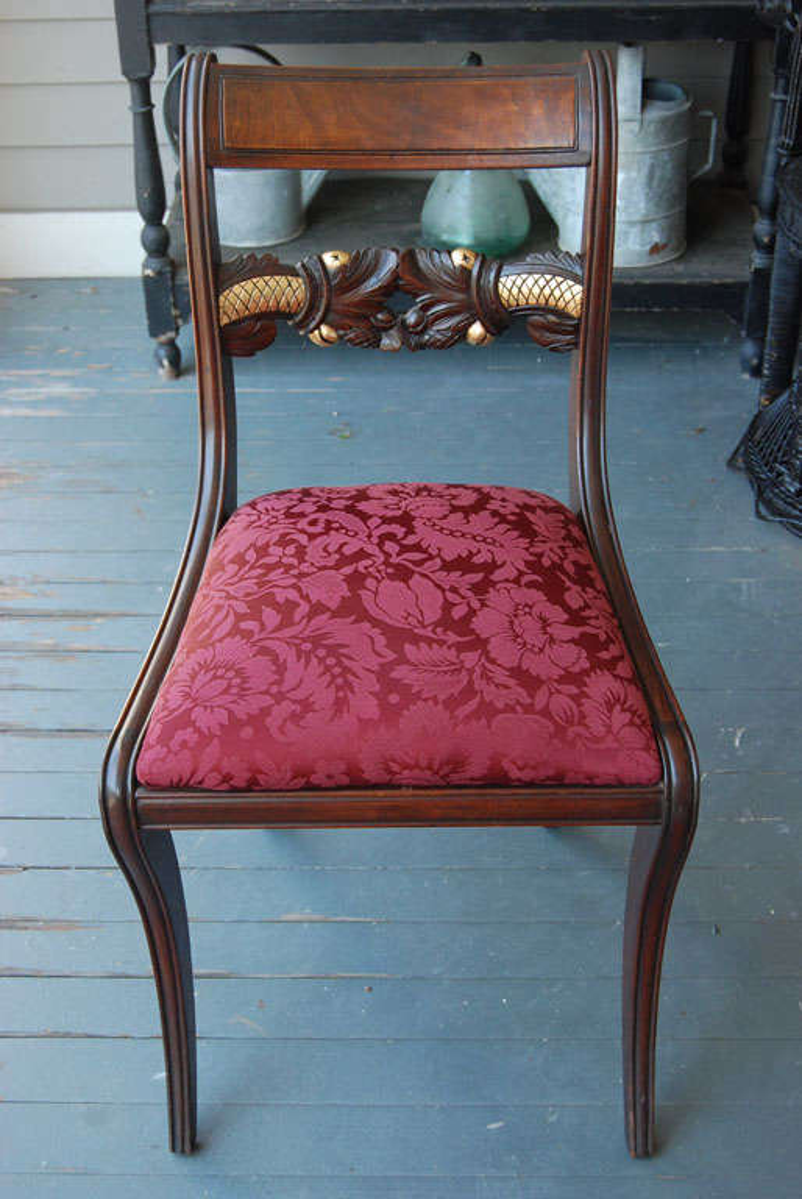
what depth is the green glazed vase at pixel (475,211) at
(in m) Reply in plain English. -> The distance between the lens and the green glazed vase at pixel (475,211) is 3.02 meters.
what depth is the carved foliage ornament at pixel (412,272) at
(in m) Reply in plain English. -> The distance between the lens and the carved foliage ornament at pixel (412,272) is 1.87 meters.
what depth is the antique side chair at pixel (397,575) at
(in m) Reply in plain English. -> The distance between the lens and the antique side chair at pixel (397,575) is 1.77 meters.
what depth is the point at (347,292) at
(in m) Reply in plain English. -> The distance between the lens and the point at (347,292) is 1.88 meters.
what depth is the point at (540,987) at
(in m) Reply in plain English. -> The distance between the lens and the point at (540,987) is 1.97 meters.
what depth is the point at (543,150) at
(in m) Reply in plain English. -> The distance between the lens and the point at (543,150) is 1.83 meters.
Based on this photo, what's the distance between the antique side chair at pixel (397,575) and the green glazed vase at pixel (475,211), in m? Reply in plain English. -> Measured point to point, the antique side chair at pixel (397,575) and the green glazed vase at pixel (475,211) are 1.37 meters apart.
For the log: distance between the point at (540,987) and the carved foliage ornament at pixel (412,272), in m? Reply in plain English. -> The distance separating the point at (540,987) and the carved foliage ornament at pixel (412,272) is roughly 0.71 meters.
